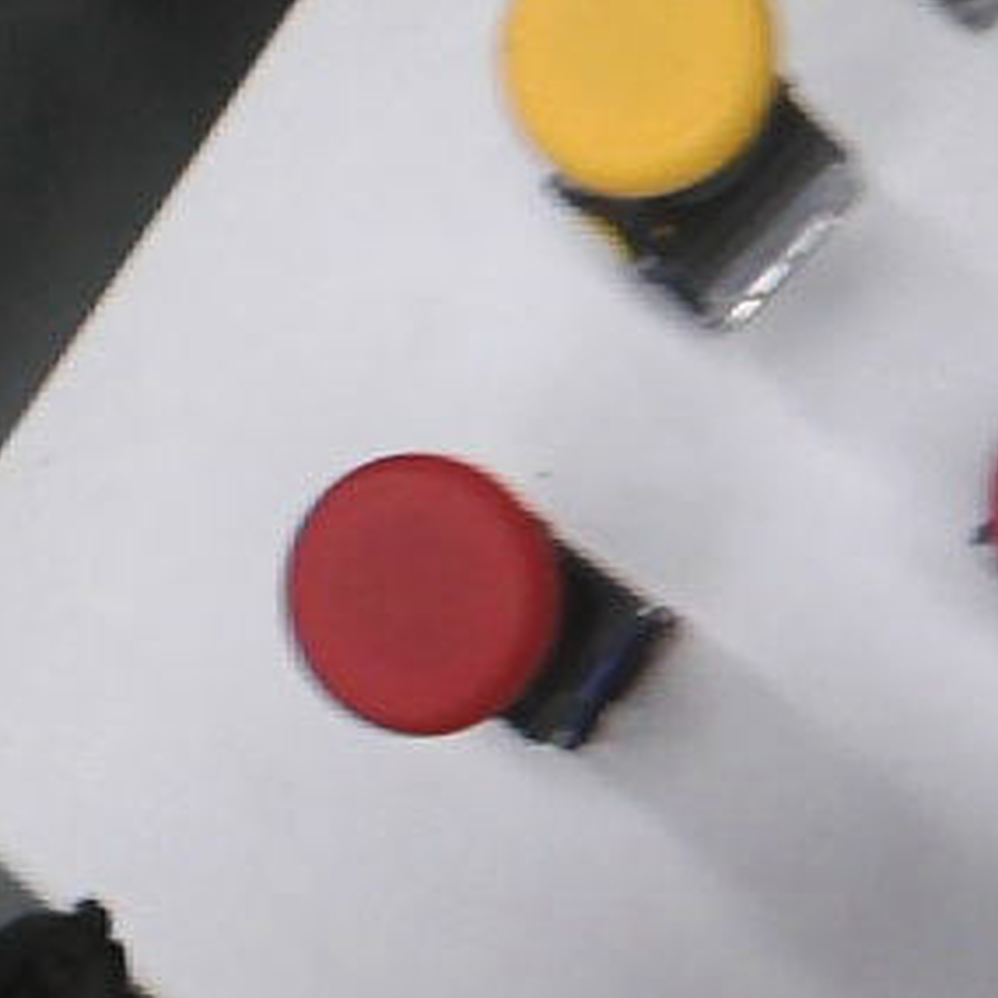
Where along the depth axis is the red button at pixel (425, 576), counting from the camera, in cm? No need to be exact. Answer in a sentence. The distance between the lens and the red button at pixel (425, 576) is 23 centimetres.
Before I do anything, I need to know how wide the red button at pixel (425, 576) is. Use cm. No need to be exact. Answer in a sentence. Edge to edge, the red button at pixel (425, 576) spans 4 centimetres.
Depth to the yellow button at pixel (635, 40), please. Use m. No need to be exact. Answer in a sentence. The estimated depth of the yellow button at pixel (635, 40) from the camera is 0.22 metres.
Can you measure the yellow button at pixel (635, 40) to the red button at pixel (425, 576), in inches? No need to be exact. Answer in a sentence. The straight-line distance between the yellow button at pixel (635, 40) and the red button at pixel (425, 576) is 3 inches.
